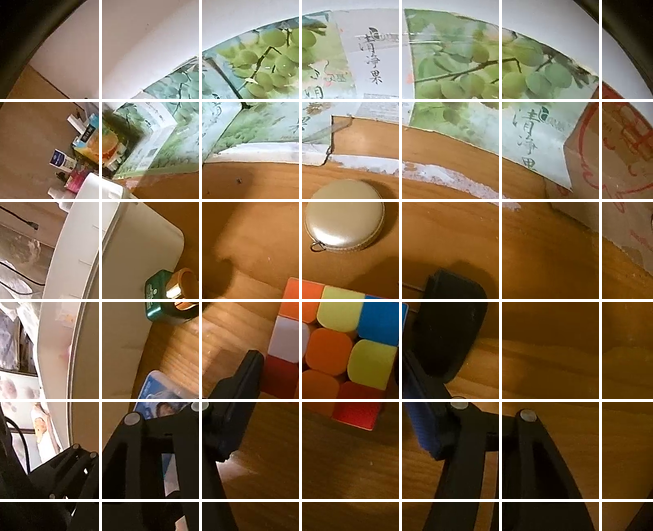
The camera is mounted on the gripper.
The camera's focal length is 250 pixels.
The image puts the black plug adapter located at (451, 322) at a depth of 12 cm.
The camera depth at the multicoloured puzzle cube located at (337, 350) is 10 cm.
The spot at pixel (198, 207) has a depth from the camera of 22 cm.
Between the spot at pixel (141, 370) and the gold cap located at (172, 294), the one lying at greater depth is the spot at pixel (141, 370).
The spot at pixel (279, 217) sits 19 cm from the camera.
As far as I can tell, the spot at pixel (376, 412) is 9 cm from the camera.
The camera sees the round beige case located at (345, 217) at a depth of 16 cm.
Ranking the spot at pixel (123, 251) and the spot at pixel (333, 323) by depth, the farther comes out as the spot at pixel (123, 251).
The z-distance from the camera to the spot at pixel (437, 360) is 12 cm.
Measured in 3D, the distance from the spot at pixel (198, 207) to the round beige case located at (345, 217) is 16 cm.
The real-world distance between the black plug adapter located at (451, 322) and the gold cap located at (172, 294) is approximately 18 cm.
